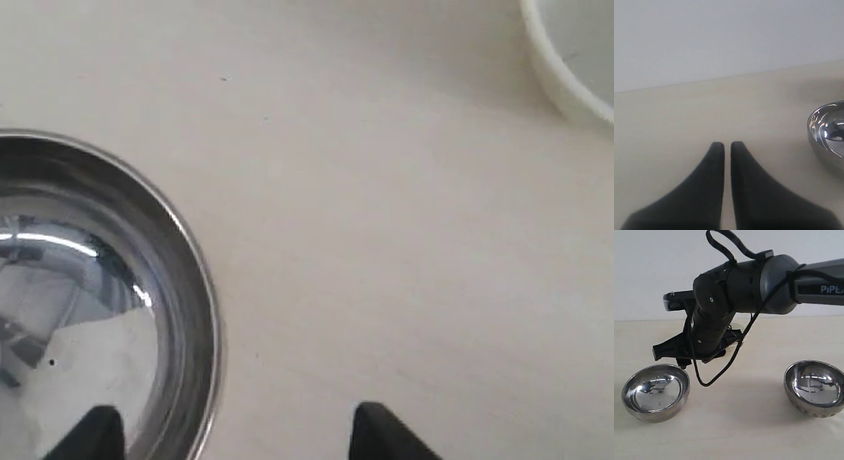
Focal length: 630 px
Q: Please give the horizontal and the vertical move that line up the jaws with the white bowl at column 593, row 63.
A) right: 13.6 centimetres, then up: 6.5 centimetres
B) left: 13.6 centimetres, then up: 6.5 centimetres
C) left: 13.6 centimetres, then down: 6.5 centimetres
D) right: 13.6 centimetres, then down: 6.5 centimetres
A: A) right: 13.6 centimetres, then up: 6.5 centimetres
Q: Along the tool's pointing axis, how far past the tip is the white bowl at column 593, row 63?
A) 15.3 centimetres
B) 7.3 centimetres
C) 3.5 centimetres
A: A) 15.3 centimetres
